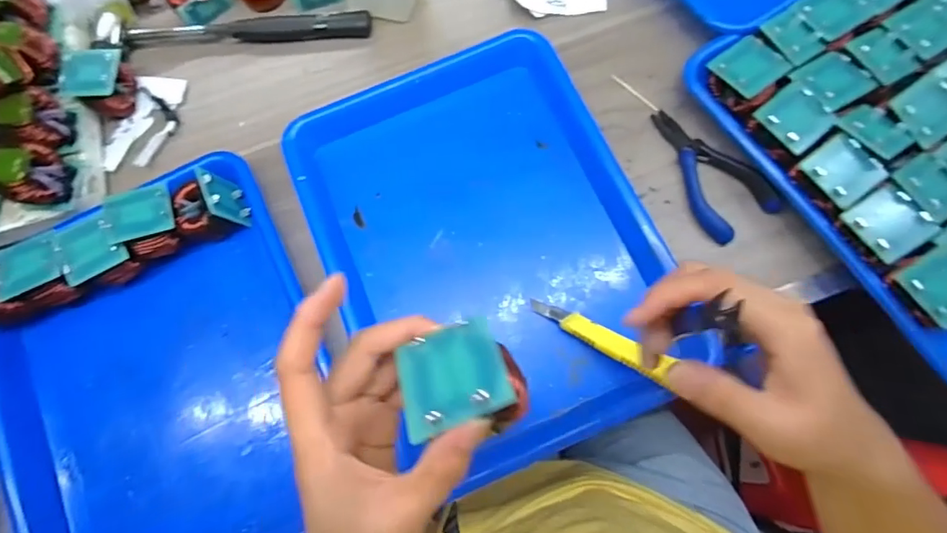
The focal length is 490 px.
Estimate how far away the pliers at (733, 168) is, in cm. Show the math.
Opposite edges: (651, 113), (729, 242)
True size across the view ≈ 12.6 cm
Apparent size = √((729 - 651)² + (242 - 113)²) = 151 px
Distance from the camera = focal length · true size / apparent size = 490 · 12.6 / 151 = 40.9 cm
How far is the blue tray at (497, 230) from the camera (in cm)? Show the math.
Opposite edges: (410, 72), (576, 441)
True size across the view ≈ 32.9 cm
Apparent size = √((576 - 410)² + (441 - 72)²) = 405 px
Distance from the camera = focal length · true size / apparent size = 490 · 32.9 / 405 = 39.8 cm
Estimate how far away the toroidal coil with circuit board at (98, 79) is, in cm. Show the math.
Opposite edges: (59, 84), (137, 84)
True size across the view ≈ 7.1 cm
Apparent size = 137 - 59 = 78 px
Distance from the camera = focal length · true size / apparent size = 490 · 7.1 / 78 = 44.6 cm
